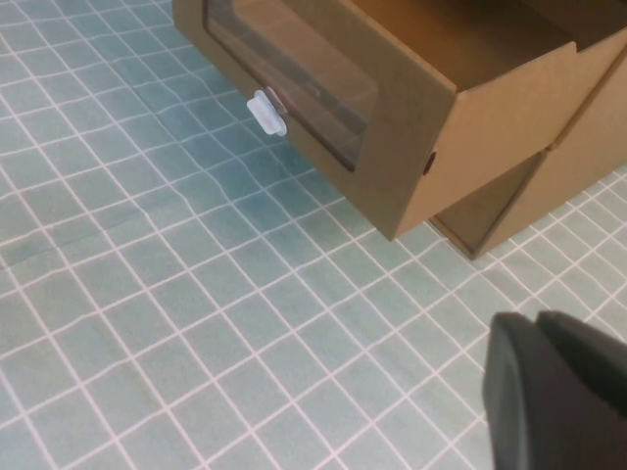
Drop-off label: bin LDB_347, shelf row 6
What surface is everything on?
It is on a blue-green surface with a tile pattern.

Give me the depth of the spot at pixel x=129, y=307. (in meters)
0.467 meters

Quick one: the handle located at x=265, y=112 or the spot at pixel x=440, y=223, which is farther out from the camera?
the spot at pixel x=440, y=223

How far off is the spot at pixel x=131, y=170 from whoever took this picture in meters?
0.567 meters

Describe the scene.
A brown box-like drawer with a clear front panel and a small white tab stands open at the top of the view. Below it is a blue-green tiled surface, and a dark grey gripper part shows at the lower right.

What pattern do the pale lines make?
The pale lines form a grid of squares.

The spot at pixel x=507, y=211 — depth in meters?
0.534 meters

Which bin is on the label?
The label gives bin LDB_347.

